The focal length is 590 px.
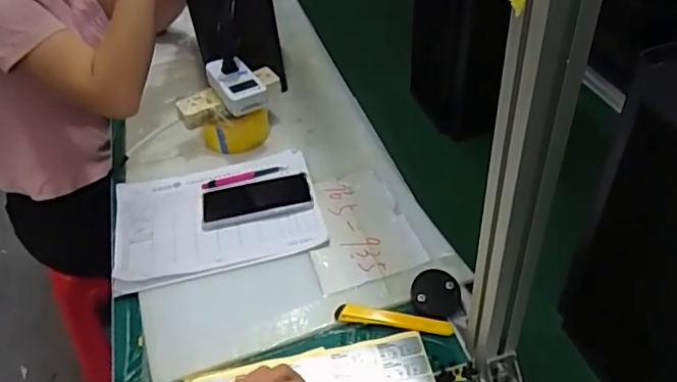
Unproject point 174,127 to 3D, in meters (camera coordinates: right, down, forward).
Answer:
(-0.282, -0.110, 1.014)

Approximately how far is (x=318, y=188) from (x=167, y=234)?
0.230 m

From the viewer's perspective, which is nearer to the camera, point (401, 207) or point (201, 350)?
point (201, 350)

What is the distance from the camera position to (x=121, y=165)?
3.172 feet

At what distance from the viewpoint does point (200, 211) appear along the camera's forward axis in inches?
34.59

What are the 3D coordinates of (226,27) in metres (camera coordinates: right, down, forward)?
(-0.170, -0.250, 0.898)

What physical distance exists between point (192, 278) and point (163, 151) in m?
0.302

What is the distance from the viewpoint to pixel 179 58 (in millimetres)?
1252

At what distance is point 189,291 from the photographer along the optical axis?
30.40 inches

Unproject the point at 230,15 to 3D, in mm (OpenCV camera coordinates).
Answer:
(-160, -260, 874)

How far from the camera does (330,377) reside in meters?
0.669

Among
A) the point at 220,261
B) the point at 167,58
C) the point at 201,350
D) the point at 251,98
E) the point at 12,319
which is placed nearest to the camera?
the point at 201,350

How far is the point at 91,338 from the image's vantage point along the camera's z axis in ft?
4.420

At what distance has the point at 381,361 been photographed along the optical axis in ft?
2.209

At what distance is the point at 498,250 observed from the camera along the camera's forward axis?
59.6cm

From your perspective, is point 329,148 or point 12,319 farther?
point 12,319

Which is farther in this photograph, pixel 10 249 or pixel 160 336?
pixel 10 249

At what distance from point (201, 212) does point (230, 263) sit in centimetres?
12.1

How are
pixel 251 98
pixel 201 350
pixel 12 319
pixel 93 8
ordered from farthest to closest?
pixel 12 319
pixel 93 8
pixel 251 98
pixel 201 350

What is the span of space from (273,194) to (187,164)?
173 millimetres

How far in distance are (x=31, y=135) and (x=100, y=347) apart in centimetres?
54.6

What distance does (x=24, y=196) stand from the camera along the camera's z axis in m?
1.093

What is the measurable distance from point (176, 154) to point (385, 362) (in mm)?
527
